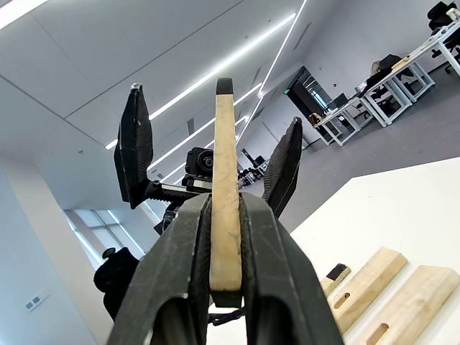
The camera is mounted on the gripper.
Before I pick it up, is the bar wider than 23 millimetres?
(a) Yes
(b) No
(b)
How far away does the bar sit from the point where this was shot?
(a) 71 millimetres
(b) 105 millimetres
(b)
